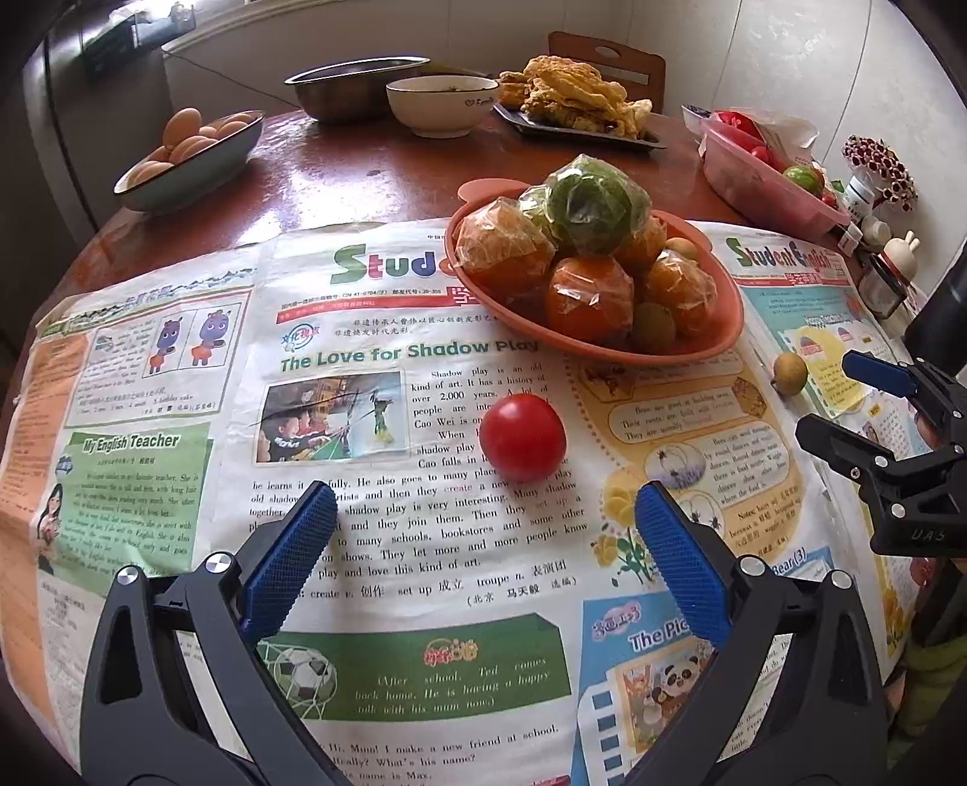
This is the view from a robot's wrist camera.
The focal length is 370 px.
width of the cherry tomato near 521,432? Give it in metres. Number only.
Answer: 0.027
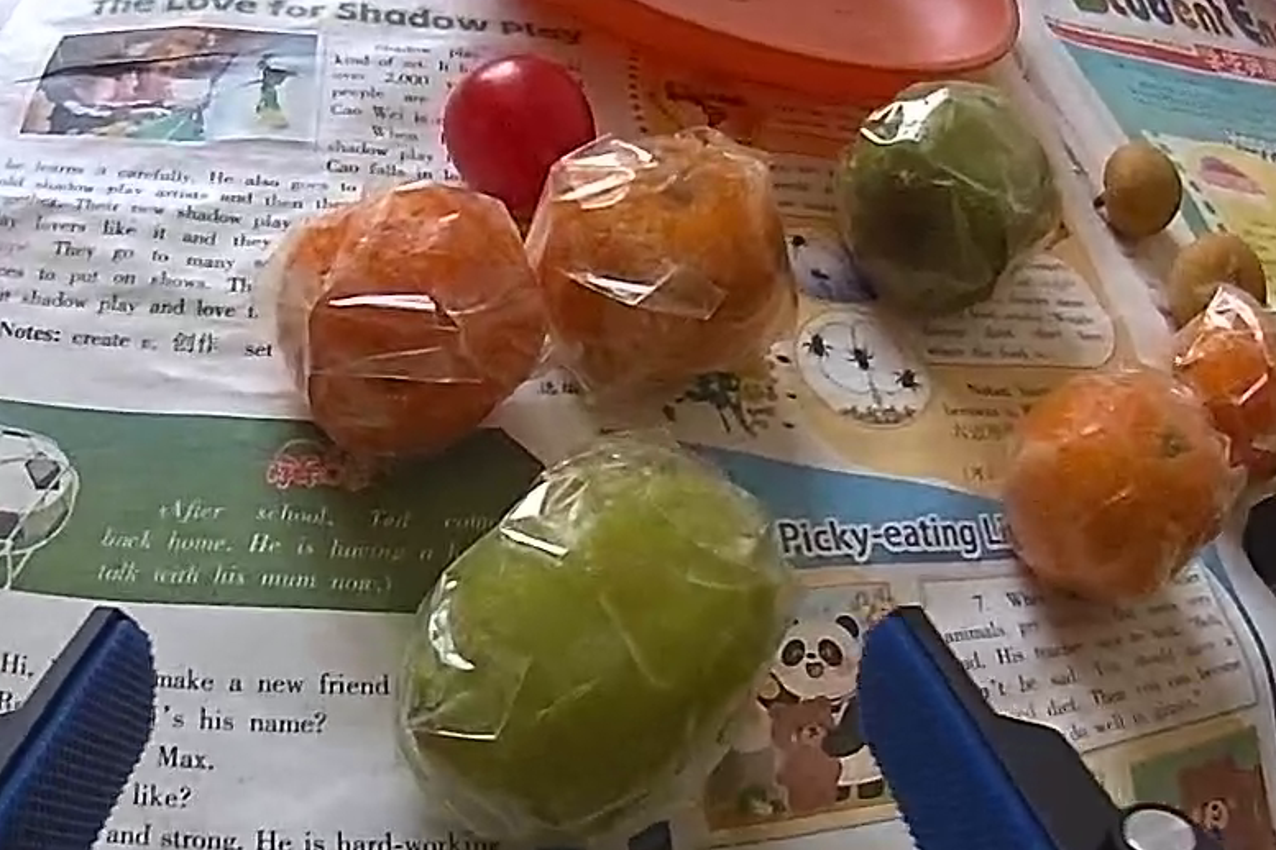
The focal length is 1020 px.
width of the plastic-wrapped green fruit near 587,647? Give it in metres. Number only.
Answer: 0.036
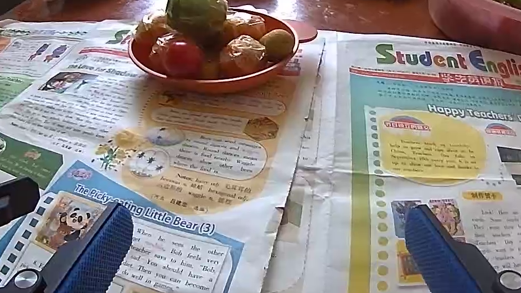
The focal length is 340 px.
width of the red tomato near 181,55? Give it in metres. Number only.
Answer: 0.033
